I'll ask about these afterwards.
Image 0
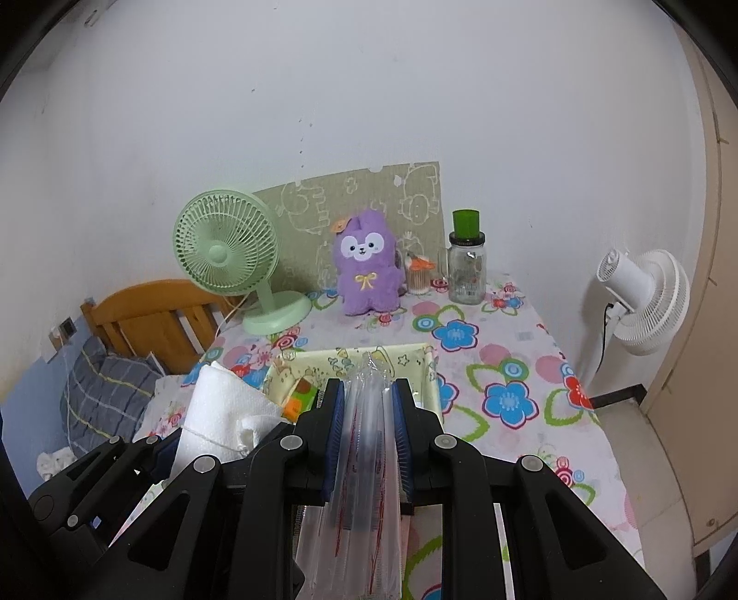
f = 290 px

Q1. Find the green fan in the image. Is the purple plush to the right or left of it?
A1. right

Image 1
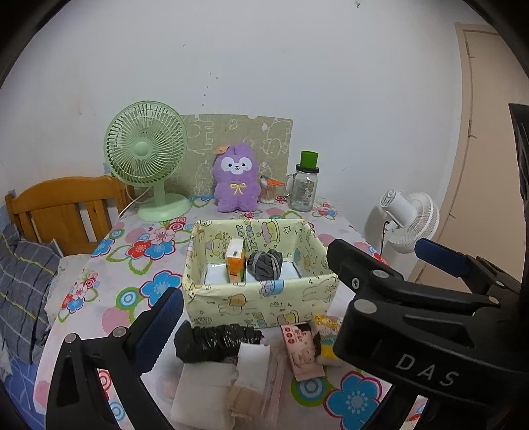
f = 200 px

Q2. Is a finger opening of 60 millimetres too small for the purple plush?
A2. yes

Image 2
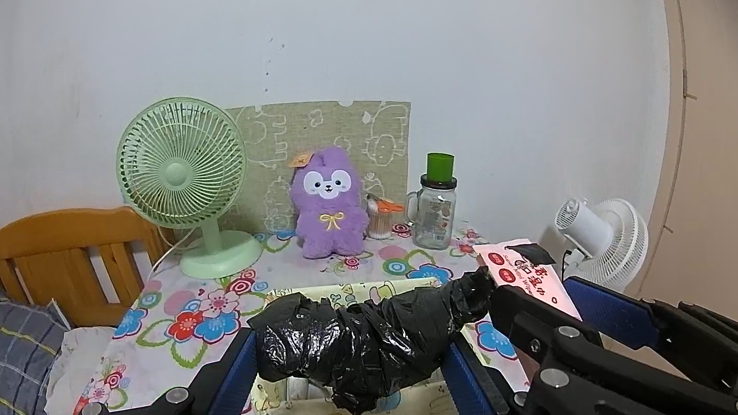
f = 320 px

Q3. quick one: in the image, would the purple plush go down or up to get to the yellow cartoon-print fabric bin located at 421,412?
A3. down

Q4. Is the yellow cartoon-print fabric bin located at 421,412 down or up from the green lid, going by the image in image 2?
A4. down

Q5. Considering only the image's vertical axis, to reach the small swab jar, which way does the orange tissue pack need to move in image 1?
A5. up

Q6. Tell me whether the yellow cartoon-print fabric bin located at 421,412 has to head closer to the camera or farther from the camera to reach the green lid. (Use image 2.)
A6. farther

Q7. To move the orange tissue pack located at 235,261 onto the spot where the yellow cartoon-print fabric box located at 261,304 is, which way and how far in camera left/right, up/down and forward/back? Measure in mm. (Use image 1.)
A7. right 37 millimetres, down 45 millimetres and back 53 millimetres

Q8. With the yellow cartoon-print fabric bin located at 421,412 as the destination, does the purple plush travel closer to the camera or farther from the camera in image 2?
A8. closer

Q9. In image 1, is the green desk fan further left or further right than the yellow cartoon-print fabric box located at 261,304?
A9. left

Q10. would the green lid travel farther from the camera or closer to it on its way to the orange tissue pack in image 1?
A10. closer

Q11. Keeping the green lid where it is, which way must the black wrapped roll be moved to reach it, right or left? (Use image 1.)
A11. right

